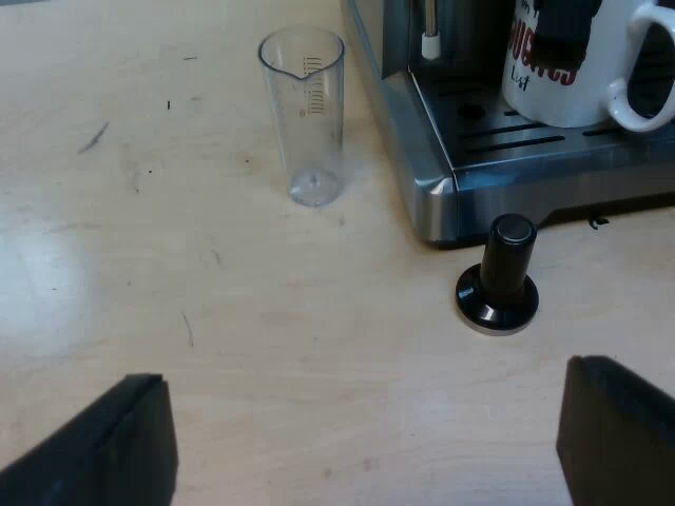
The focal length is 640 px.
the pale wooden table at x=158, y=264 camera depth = 42.6 centimeters
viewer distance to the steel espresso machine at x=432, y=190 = 39.1 centimeters
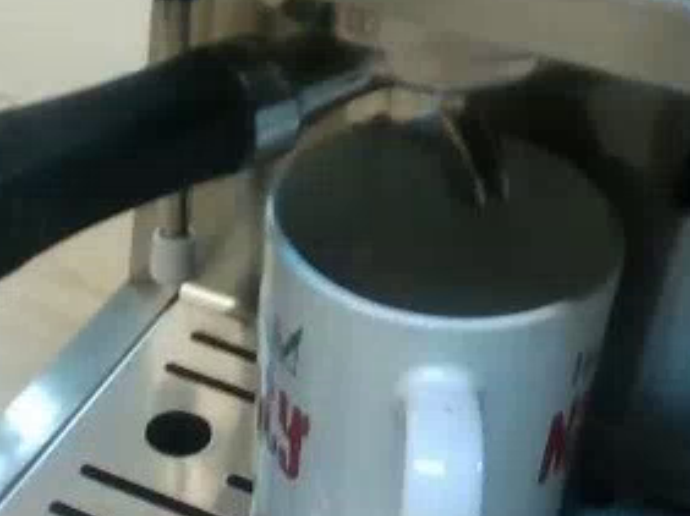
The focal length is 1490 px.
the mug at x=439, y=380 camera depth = 31.2 centimeters
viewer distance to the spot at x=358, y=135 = 35.6 centimeters
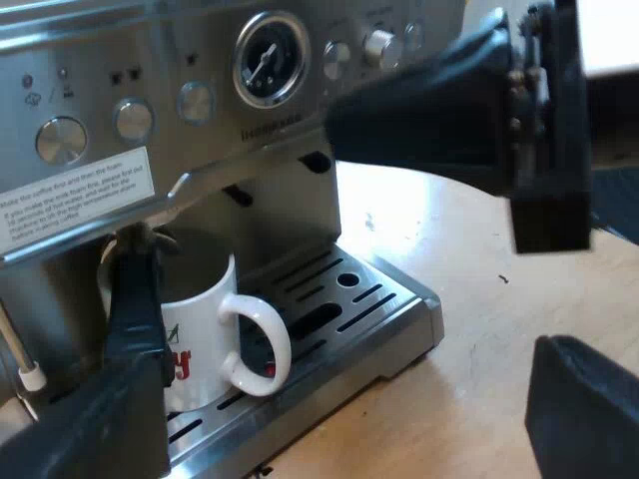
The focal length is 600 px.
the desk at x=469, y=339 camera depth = 53.7 centimeters
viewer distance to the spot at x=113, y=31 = 22.6 centimeters
